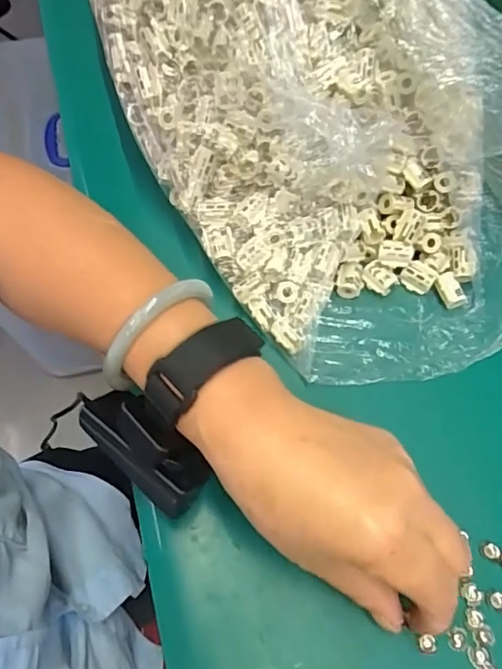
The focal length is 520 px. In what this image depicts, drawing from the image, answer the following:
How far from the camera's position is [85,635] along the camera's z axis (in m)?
0.356

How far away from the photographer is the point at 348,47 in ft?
1.072

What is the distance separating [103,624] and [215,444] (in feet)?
0.789

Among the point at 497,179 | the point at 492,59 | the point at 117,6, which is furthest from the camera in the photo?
the point at 117,6

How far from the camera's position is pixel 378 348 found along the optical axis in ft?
1.086

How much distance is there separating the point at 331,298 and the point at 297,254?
0.042 m

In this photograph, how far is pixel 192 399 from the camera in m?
0.227

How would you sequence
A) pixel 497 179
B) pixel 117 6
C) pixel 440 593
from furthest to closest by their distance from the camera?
pixel 117 6
pixel 497 179
pixel 440 593

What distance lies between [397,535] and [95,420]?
5.89 inches

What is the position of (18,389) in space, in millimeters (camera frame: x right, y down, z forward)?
(-533, 125, 1177)

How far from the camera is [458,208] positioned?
0.358 metres

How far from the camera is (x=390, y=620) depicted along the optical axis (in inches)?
9.15

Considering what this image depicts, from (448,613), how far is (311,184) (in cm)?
24.1

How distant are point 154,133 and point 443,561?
30.2 cm

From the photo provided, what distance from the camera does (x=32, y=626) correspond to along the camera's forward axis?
24.9 centimetres

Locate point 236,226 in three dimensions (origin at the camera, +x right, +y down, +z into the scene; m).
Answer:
(-0.009, -0.071, 0.343)

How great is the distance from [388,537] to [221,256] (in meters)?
0.199

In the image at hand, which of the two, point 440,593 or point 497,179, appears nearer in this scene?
point 440,593

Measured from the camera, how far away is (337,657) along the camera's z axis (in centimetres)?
24.4

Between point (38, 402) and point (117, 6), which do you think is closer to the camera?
point (117, 6)

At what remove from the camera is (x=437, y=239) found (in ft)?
1.174

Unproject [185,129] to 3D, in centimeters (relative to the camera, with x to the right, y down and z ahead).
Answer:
(-4.2, -13.0, 33.2)

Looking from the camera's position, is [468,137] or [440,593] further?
[468,137]
